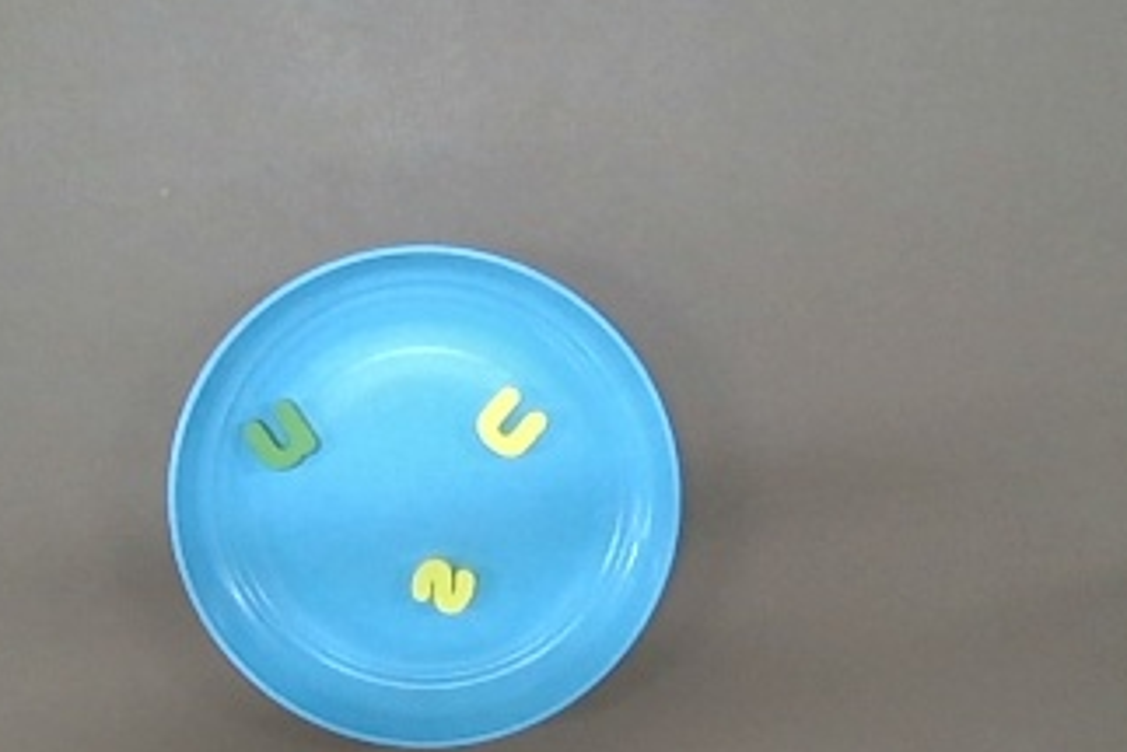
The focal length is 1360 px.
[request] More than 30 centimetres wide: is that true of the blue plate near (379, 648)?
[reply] no
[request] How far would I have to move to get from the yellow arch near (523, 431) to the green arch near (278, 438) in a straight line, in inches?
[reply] Roughly 3.8 inches in a straight line.
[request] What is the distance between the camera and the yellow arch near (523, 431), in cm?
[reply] Around 53.4 centimetres.
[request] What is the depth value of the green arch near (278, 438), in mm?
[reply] Looks like 533 millimetres.
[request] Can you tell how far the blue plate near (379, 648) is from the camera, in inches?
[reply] Its depth is about 21.7 inches.
